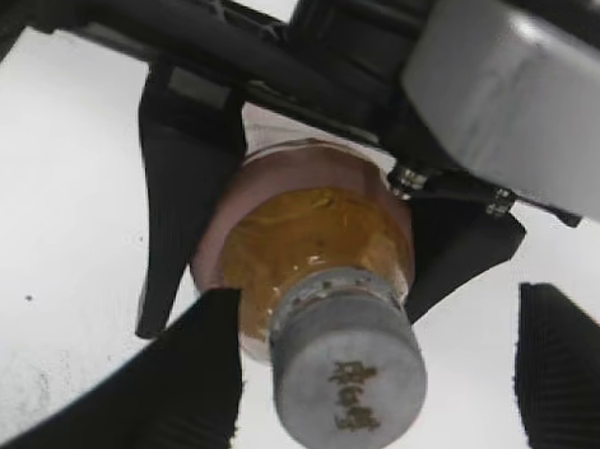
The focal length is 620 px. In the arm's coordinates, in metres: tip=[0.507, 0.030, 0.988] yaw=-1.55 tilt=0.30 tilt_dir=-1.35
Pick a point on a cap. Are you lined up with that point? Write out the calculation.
Cap: pixel (350, 383)
Where the gripper would land: (384, 335)
Error right in the image ≈ -0.008 m
Error up in the image ≈ -0.006 m
Image right, in the arm's axes = (cos(yaw), sin(yaw)) = (cos(-1.55), sin(-1.55)) = (0.021, -1.000)
Image up, in the arm's axes = (-sin(yaw), cos(yaw)) = (1.000, 0.021)
Move = error right × image right + error up × image up = -0.008 × (0.021, -1.000) + (-0.006) × (1.000, 0.021) = (-0.006, 0.008) m
Target = tip + move = (0.507, 0.030) + (-0.006, 0.008) = (0.501, 0.038) m
Length of the move = √((-0.006)² + 0.008²) = 0.010 m
Lined up (within 0.02 m)? 0.010 < 0.02, so yes
